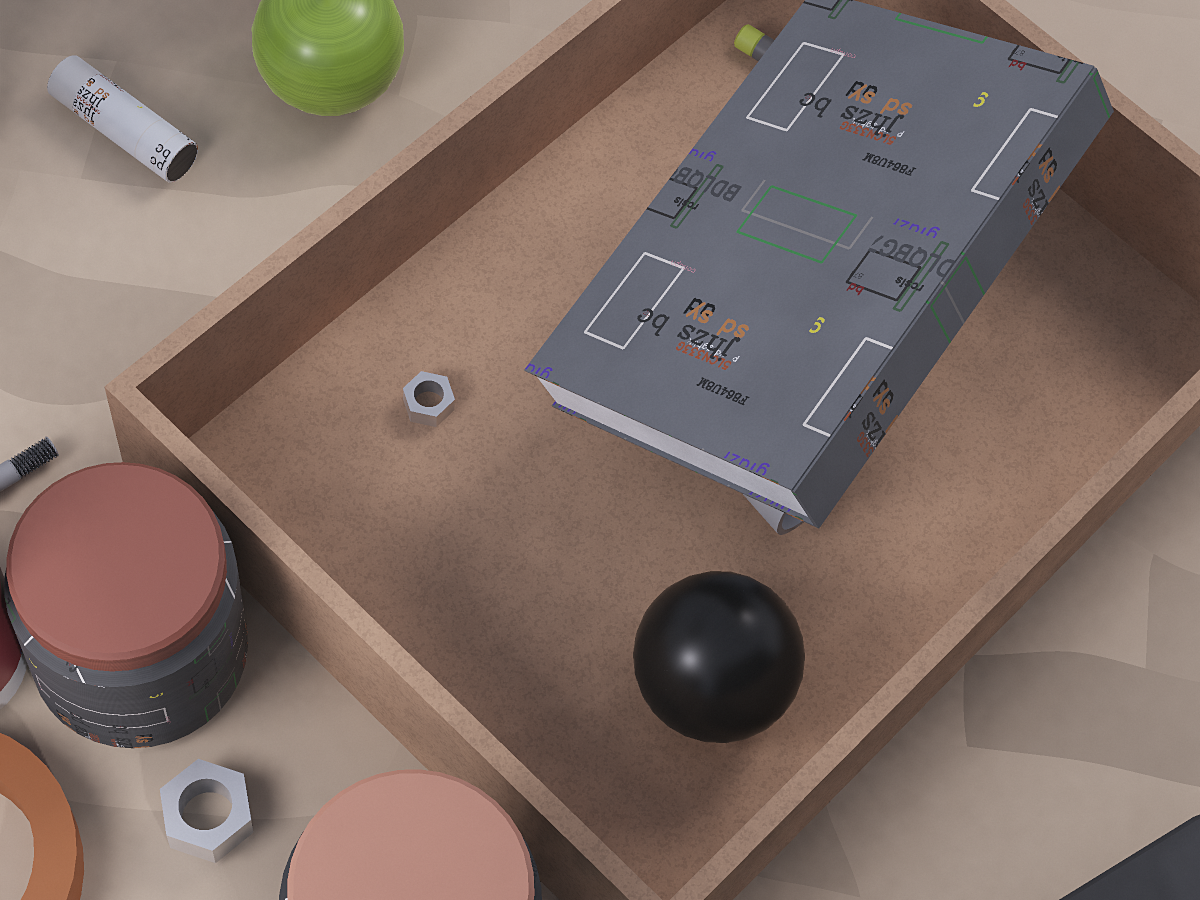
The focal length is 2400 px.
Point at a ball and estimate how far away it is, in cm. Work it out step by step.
Pixel: (719, 657)
Endpoints: (633, 657), (804, 657)
Size in the image = 804 - 633 = 171 px
Actual size ≈ 6.5 cm
Distance from the camera = focal length × actual size / size in the image = 2400 × 6.5 / 171 = 91.2 cm
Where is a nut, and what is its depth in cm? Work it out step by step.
Pixel: (428, 385)
Endpoints: (403, 393), (454, 404)
Size in the image = √((454 - 403)² + (404 - 393)²) = 52 px
Actual size ≈ 2.2 cm
Distance from the camera = focal length × actual size / size in the image = 2400 × 2.2 / 52 = 101.5 cm
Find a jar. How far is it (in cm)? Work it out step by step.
Pixel: (127, 604)
Endpoints: (21, 646), (236, 562)
Size in the image = √((236 - 21)² + (646 - 562)²) = 231 px
Actual size ≈ 8.3 cm
Distance from the camera = focal length × actual size / size in the image = 2400 × 8.3 / 231 = 86.2 cm
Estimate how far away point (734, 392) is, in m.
0.89
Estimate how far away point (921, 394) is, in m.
1.03
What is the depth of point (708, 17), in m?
1.11
